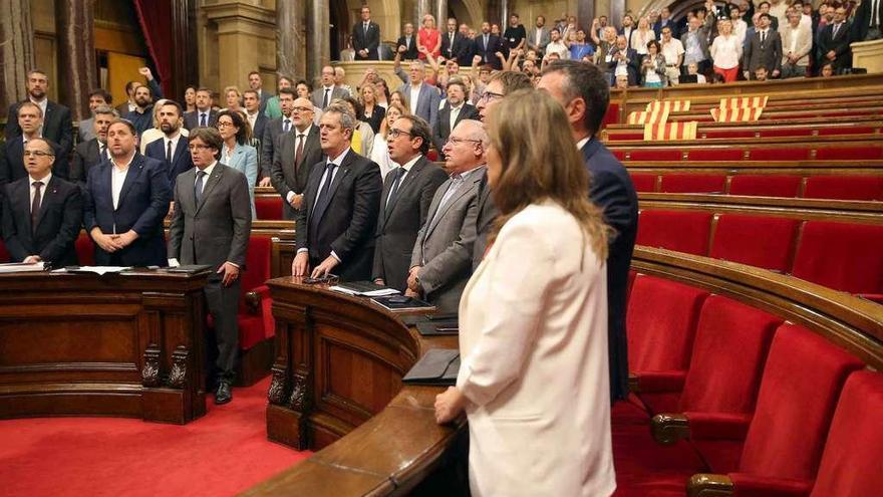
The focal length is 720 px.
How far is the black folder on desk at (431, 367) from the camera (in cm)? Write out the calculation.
Endpoints: (402, 378), (456, 379)
Actual span ≈ 11.2 cm
Span in the image = √((456 - 402)² + (379 - 378)²) = 54 px
Depth = focal length · actual span / span in the image = 720 · 11.2 / 54 = 149.3 cm
